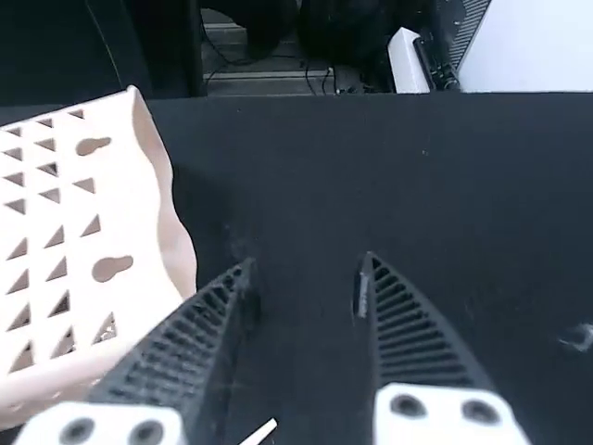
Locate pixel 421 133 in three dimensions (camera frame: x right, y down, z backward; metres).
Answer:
(0.089, -0.058, -0.289)

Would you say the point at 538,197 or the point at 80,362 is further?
the point at 538,197

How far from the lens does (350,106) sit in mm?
307

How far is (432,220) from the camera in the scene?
0.832ft

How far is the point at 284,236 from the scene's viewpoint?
0.252 metres

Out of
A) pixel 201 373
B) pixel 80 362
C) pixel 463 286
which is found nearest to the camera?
pixel 201 373

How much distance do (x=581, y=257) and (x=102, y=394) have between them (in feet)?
0.844

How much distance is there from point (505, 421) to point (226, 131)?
256mm

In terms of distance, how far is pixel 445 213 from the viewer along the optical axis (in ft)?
0.838

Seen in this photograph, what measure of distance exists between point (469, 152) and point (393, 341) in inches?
8.57

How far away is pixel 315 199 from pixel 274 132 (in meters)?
0.064

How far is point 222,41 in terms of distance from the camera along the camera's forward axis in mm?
1319

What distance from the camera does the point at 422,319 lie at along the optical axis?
0.103 metres

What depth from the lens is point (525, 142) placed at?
28.6 cm

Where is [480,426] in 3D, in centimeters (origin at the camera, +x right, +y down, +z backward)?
(3.4, 3.7, -7.6)

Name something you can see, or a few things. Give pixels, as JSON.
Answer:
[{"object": "basket", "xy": [75, 233]}]

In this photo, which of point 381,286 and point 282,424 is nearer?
point 381,286

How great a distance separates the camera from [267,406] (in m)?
0.209
